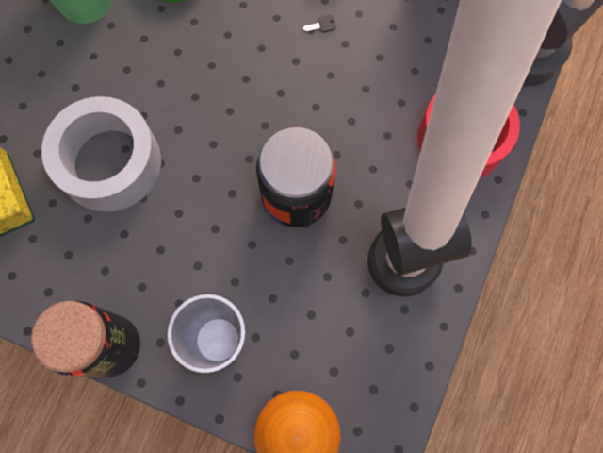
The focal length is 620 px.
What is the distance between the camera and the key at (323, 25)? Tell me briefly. It's 71.4 centimetres away.
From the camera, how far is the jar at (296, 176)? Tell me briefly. The camera is 56.2 centimetres from the jar at (296, 176).
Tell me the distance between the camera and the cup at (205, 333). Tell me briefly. The depth is 62.3 centimetres.
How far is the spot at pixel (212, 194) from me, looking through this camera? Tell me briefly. Roughly 66.5 centimetres.
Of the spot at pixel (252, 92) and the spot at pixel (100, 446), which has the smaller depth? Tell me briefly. That's the spot at pixel (252, 92).
